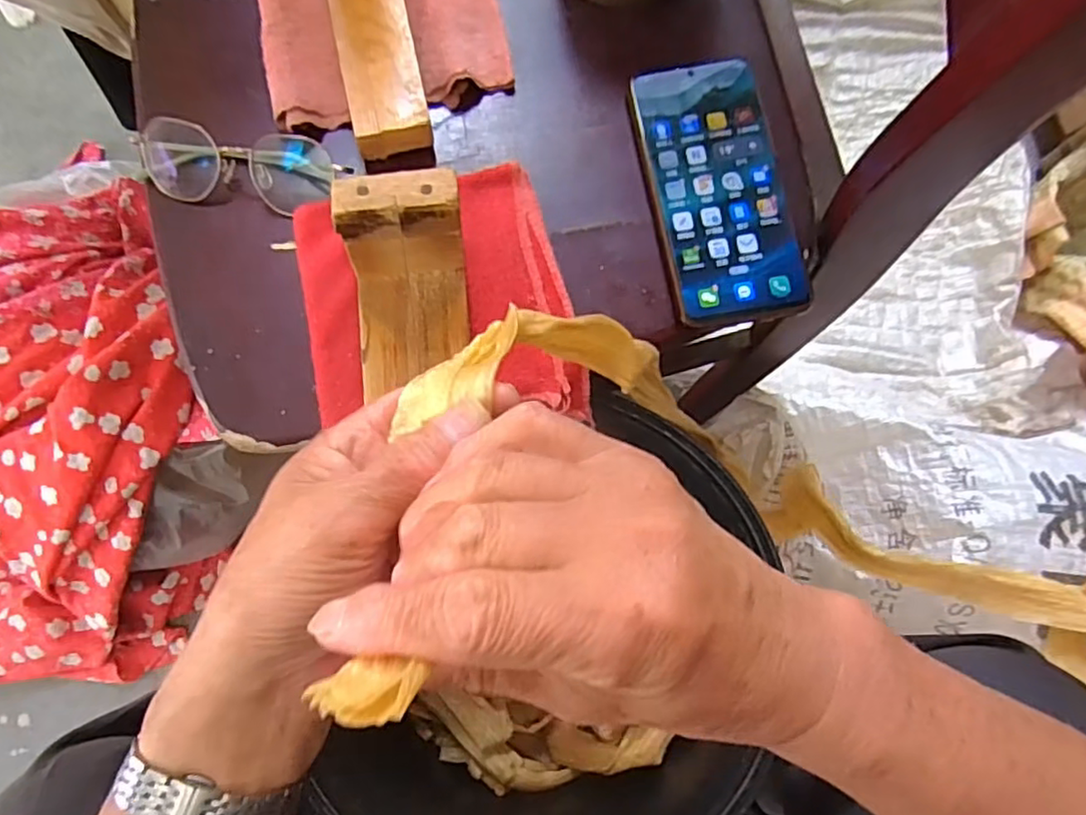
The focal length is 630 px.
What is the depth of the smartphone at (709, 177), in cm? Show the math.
Opposite edges: (688, 65), (753, 321)
Real size parallel to the image plane ≈ 15.6 cm
Size in pixels = √((753 - 688)² + (321 - 65)²) = 264 px
Depth = focal length × real size / size in pixels = 630 × 15.6 / 264 = 37.2 cm
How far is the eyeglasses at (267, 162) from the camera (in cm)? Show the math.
Opposite edges: (137, 140), (354, 170)
Real size parallel to the image plane ≈ 13.4 cm
Size in pixels = √((354 - 137)² + (170 - 140)²) = 219 px
Depth = focal length × real size / size in pixels = 630 × 13.4 / 219 = 38.5 cm
